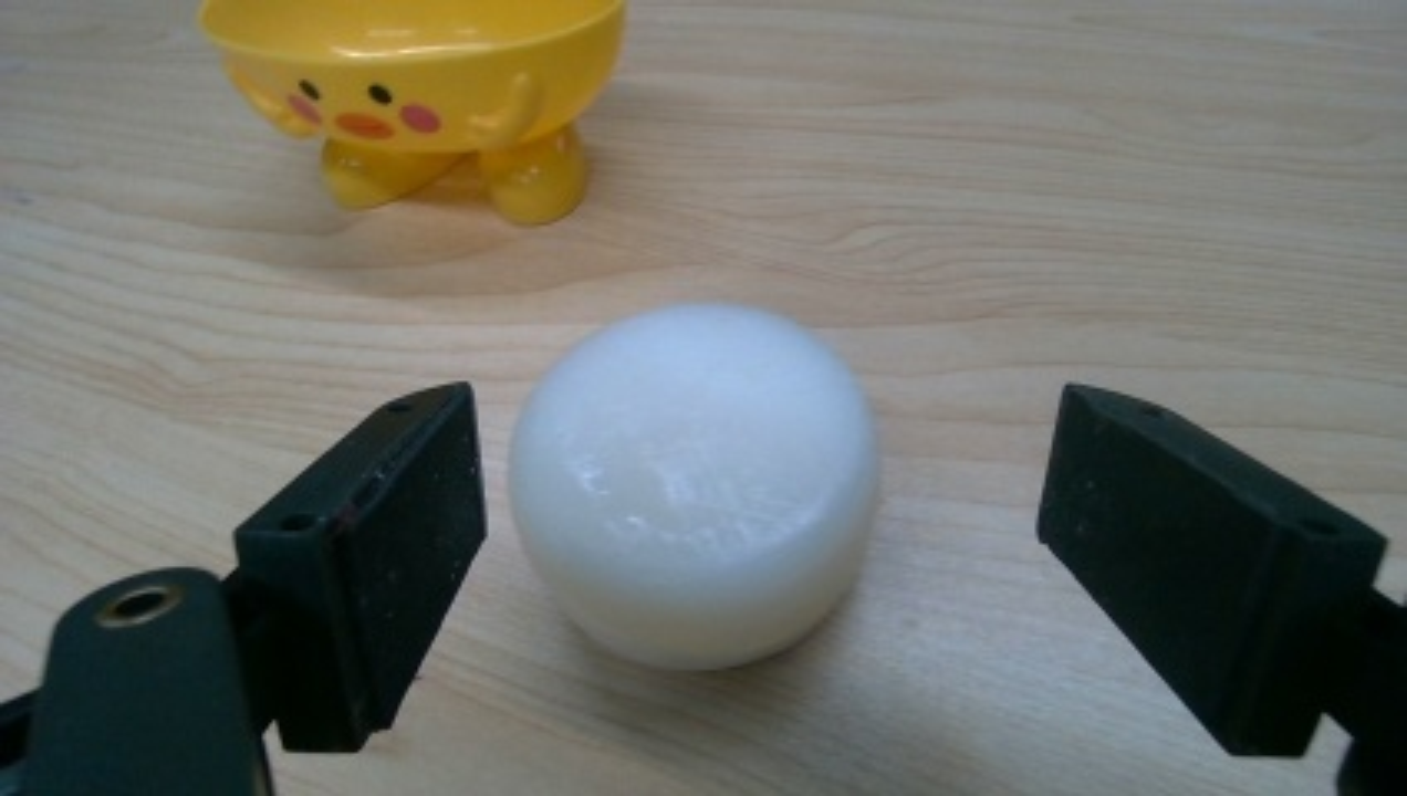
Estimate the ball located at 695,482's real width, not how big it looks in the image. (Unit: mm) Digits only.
63
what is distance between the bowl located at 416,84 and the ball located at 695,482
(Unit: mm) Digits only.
128
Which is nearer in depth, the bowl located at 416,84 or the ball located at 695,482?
ball
